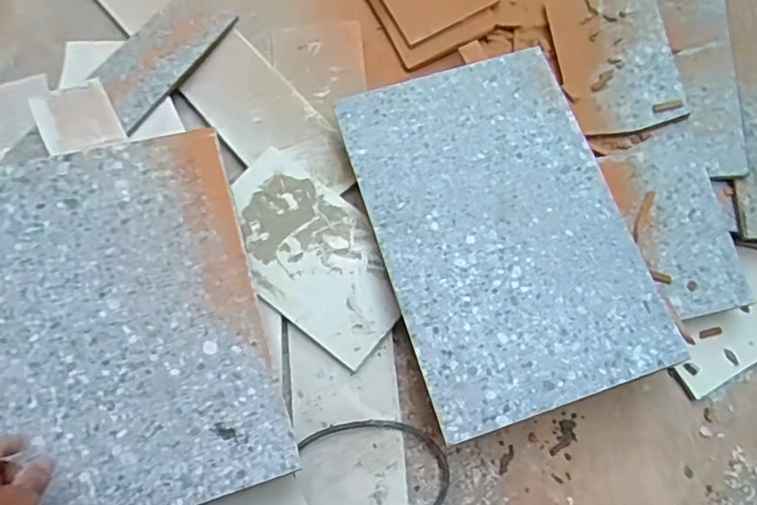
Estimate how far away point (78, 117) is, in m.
0.626
